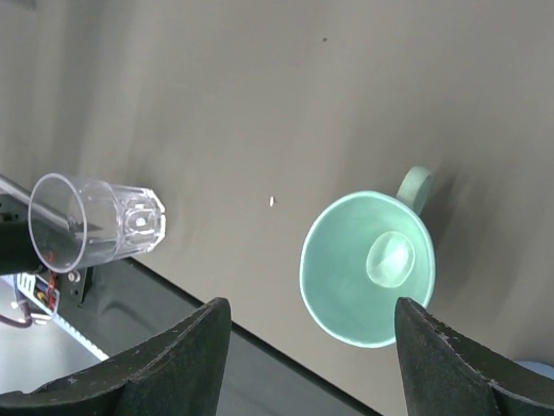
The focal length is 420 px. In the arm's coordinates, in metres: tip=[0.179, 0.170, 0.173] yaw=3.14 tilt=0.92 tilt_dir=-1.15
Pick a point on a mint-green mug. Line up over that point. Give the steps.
Mint-green mug: at (368, 255)
Where the gripper would land: (417, 268)
Error right in the image ≈ -0.040 m
Error up in the image ≈ 0.006 m
Image right, in the arm's axes = (cos(yaw), sin(yaw)) = (cos(3.14), sin(3.14)) = (-1.000, 0.002)
Image up, in the arm's axes = (-sin(yaw), cos(yaw)) = (-0.002, -1.000)
Move = error right × image right + error up × image up = -0.040 × (-1.000, 0.002) + 0.006 × (-0.002, -1.000) = (0.040, -0.006) m
Target = tip + move = (0.179, 0.170) + (0.040, -0.006) = (0.219, 0.164) m
Distance to move = √(0.040² + (-0.006)²) = 0.040 m
Lined up before the move (within 0.02 m)? 0.040 ≥ 0.02, so no
